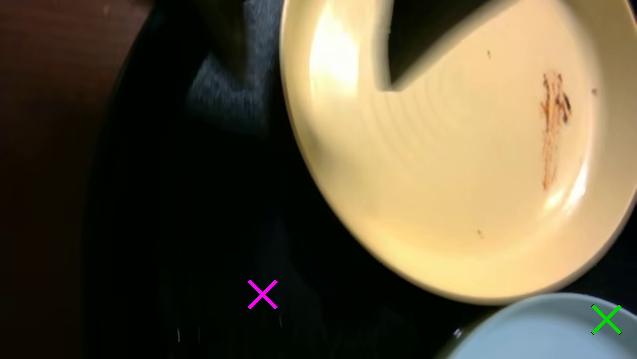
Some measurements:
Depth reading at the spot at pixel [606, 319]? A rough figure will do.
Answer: I'd say 16 cm.
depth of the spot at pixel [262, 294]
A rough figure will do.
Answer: Maybe 12 cm.
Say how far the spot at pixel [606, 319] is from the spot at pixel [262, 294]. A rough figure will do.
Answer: 17 cm or so.
